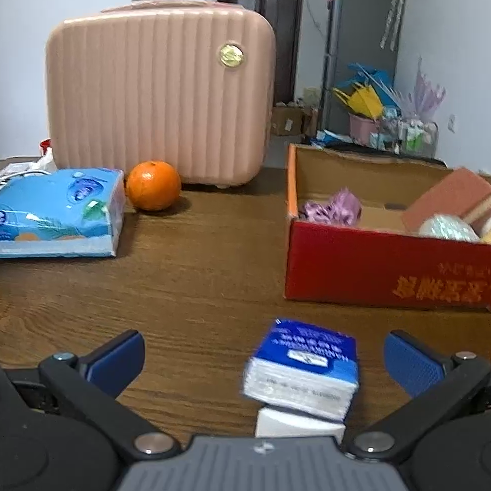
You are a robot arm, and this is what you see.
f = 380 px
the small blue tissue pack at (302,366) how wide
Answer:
5.2 centimetres.
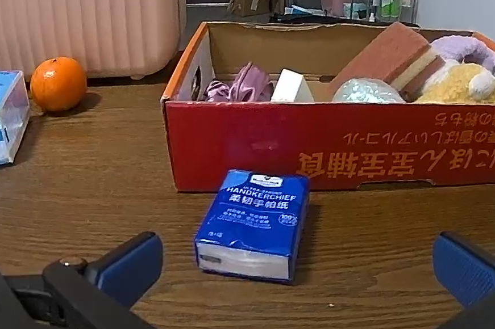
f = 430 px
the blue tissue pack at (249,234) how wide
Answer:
5.3 centimetres.
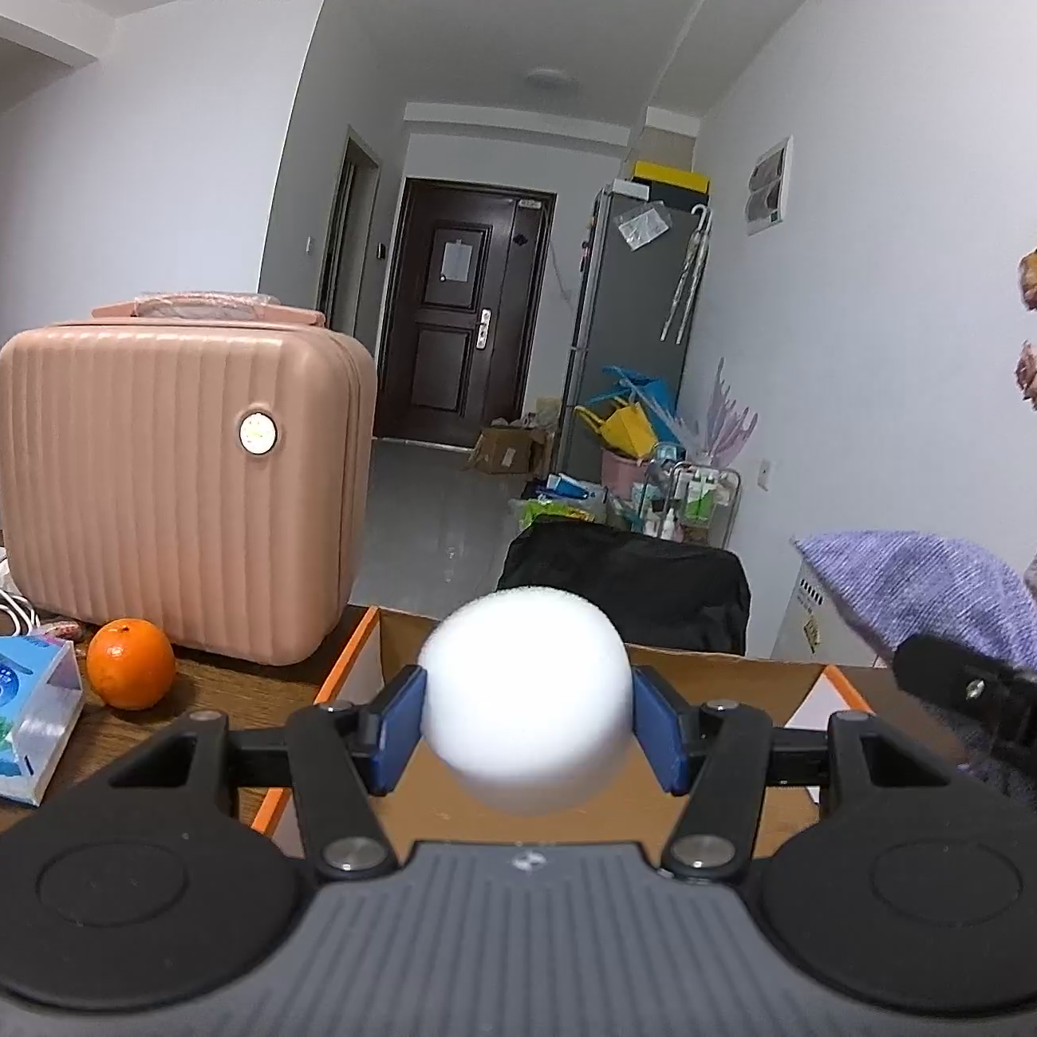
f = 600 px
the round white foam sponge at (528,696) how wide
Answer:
4.7 centimetres.
